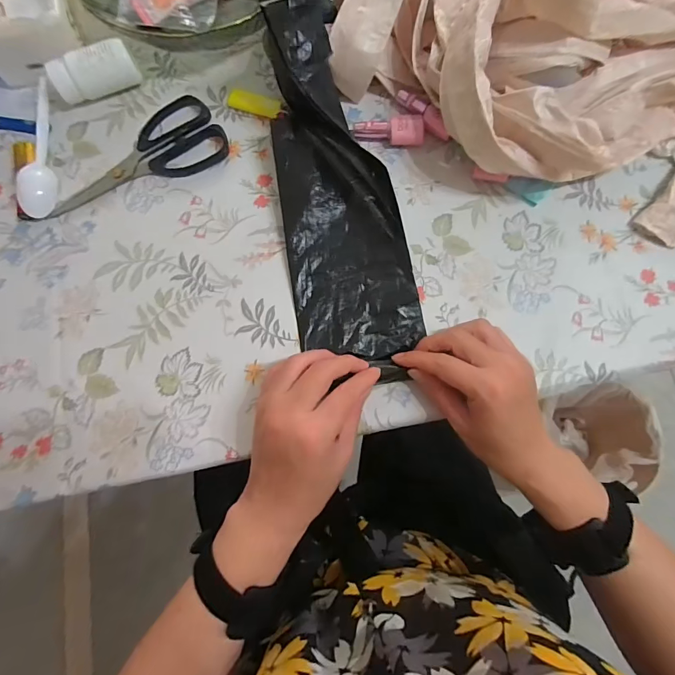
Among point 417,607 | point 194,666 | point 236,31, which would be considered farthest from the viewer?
point 236,31

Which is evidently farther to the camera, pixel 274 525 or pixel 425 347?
pixel 425 347

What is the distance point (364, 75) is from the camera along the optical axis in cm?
36.0

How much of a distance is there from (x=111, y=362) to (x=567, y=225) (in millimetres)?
446

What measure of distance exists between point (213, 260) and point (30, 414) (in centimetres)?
20.0

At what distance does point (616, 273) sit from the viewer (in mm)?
364

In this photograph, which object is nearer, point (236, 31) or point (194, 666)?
point (194, 666)

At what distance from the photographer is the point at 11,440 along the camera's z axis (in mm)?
340

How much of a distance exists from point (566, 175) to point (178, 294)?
0.382m

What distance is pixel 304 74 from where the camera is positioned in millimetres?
331

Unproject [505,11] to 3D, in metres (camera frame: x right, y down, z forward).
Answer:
(0.152, -0.296, 0.325)

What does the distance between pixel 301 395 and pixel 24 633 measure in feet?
2.990

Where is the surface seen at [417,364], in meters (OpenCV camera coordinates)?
(0.065, 0.021, 0.316)

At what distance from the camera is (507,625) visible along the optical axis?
0.270 metres

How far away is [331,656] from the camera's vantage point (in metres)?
0.309

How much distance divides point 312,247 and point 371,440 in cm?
32.2

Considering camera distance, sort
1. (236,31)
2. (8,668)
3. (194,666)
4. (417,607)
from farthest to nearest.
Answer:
(8,668) → (236,31) → (417,607) → (194,666)

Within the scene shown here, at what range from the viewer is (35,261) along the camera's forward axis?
36.6 centimetres

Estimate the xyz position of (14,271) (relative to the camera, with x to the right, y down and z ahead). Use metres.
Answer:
(-0.300, -0.063, 0.364)

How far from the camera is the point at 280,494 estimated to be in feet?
0.915

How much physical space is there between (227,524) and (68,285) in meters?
0.258

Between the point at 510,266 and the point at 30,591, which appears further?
the point at 30,591

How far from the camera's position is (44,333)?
35.3 centimetres
